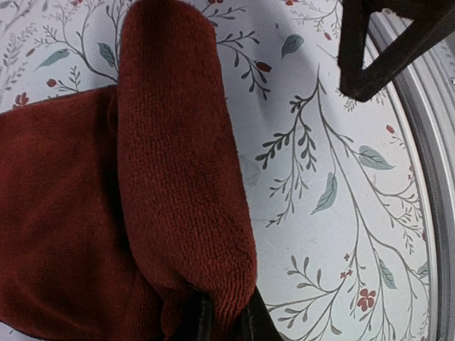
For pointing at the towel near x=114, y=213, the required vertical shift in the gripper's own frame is up.
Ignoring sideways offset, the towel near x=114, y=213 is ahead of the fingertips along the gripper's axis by 24 mm.
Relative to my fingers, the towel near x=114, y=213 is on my left.
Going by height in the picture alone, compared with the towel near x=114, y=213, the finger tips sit lower.
